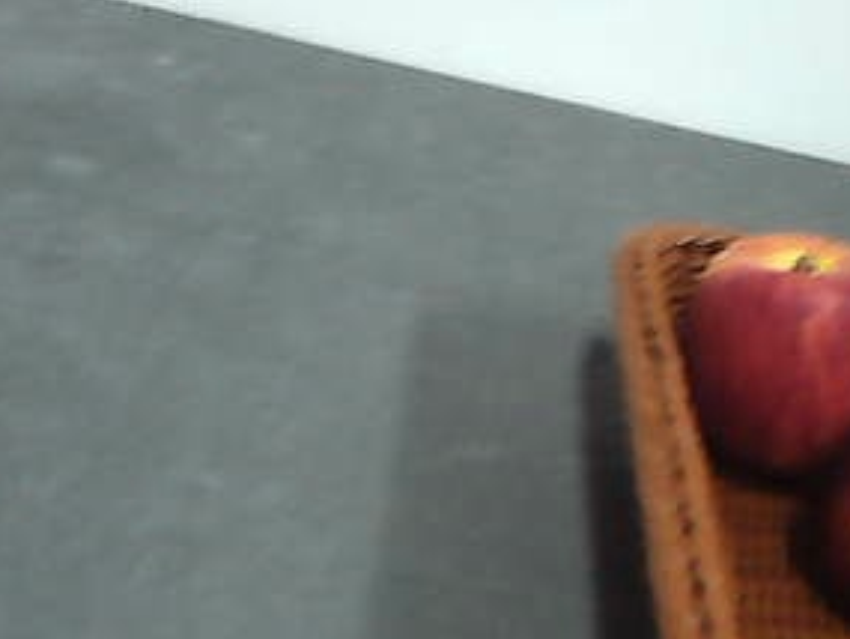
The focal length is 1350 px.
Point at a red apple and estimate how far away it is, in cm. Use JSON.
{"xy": [800, 335], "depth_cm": 38.1}
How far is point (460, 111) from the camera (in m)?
0.674
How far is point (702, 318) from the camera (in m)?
0.400
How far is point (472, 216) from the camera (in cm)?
56.7
